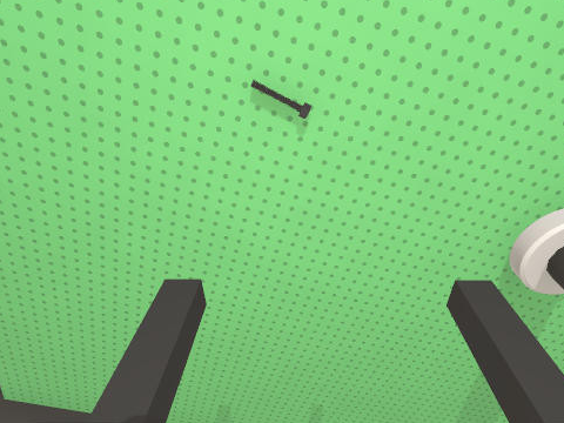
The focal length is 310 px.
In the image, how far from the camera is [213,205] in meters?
0.278

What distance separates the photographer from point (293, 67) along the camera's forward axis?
218mm

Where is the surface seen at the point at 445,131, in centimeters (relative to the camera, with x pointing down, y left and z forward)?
(-6.2, -12.7, 23.2)

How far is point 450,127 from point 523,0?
84mm

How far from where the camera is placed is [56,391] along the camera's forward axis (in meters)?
0.448

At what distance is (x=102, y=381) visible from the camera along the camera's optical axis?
429mm

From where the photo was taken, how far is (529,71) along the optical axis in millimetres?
207

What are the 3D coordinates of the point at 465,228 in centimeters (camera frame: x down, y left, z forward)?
(1.6, -17.1, 27.4)

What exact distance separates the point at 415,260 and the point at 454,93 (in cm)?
15.5

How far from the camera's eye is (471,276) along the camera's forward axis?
302 millimetres

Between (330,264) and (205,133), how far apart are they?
0.169 metres

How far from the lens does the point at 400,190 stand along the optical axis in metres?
0.259

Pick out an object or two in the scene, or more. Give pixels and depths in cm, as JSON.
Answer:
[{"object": "bolt", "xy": [291, 103], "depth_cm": 22.4}]

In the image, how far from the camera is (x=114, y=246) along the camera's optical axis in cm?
30.9
